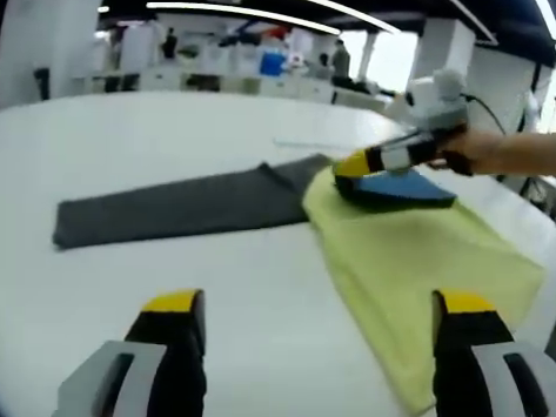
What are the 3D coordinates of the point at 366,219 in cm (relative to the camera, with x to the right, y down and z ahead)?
(11.6, 1.5, 31.6)

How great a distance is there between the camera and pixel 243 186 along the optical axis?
35.4 centimetres

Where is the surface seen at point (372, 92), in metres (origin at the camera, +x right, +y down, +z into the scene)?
(1.136, -1.443, 2.698)

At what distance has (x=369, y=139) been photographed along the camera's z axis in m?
0.706

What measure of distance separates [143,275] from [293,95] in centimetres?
240.9

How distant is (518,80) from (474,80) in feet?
3.368

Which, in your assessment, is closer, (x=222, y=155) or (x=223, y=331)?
(x=223, y=331)

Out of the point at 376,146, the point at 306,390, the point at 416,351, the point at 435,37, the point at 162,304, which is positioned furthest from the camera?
the point at 435,37

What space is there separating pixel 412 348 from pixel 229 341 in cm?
14.5

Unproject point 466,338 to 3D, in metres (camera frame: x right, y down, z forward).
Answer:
(0.064, 0.049, 0.061)

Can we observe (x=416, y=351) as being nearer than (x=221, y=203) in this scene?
Yes

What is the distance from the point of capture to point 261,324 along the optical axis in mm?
180

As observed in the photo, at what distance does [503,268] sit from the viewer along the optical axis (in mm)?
242

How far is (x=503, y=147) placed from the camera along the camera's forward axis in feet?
0.660

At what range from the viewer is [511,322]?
0.544 feet

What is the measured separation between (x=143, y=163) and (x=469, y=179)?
0.806 meters

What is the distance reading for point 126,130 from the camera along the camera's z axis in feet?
1.590

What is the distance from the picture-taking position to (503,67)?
2627mm

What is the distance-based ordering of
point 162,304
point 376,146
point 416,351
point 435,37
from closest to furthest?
point 162,304 → point 416,351 → point 376,146 → point 435,37

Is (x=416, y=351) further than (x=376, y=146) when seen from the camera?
No

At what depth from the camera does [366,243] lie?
0.273 metres

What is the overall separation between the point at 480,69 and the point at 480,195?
507.6 centimetres

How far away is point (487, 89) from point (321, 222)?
527.2cm
